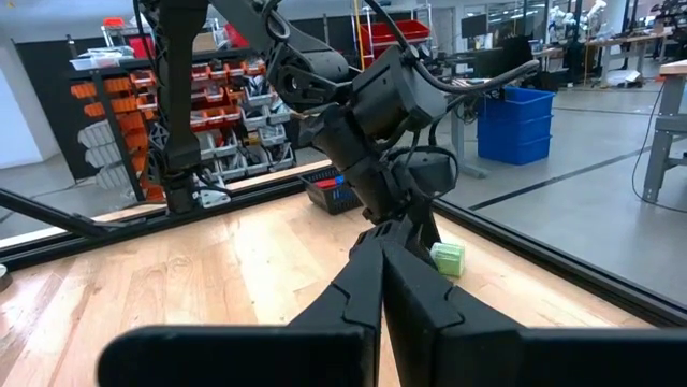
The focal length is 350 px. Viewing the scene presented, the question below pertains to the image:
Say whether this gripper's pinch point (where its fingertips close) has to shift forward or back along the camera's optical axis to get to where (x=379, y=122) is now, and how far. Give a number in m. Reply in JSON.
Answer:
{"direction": "forward", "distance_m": 0.212}

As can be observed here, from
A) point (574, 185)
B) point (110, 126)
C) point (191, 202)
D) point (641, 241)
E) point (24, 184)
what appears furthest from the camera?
point (24, 184)

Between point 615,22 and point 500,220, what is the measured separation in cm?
507.7

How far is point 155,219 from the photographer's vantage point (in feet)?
2.02

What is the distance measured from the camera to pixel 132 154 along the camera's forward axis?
88.45 inches

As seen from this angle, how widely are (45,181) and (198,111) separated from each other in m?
2.91

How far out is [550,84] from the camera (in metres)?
5.33

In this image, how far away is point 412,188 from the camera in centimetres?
35.8

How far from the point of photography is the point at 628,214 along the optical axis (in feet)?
6.74

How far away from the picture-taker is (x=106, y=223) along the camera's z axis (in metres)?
0.62

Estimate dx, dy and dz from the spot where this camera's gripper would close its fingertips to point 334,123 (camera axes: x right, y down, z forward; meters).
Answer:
(-0.021, -0.090, 0.239)

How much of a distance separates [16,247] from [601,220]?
2.52 meters

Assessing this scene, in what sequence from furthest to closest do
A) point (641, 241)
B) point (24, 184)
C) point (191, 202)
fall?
point (24, 184)
point (641, 241)
point (191, 202)

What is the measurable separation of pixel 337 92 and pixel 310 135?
0.06 metres

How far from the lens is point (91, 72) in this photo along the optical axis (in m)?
2.03

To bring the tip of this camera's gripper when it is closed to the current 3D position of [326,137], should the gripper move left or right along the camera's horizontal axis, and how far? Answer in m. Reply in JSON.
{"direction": "left", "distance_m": 0.029}

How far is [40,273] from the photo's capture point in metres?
0.53

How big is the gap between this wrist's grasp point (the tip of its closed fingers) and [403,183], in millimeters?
259

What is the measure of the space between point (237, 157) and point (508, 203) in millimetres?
1836

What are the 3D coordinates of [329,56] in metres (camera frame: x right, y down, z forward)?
(-0.017, -0.146, 0.367)

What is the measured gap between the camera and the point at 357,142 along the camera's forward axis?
1.155ft

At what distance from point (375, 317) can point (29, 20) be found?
4901 mm

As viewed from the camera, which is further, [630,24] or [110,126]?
[630,24]

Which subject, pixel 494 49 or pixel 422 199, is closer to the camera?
pixel 422 199

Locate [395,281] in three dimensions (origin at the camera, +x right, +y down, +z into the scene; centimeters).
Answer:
(1.2, 2.1, 8.3)

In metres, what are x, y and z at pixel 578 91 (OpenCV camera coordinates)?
(3.631, -1.604, 5.377)

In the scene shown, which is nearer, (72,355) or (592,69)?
(72,355)
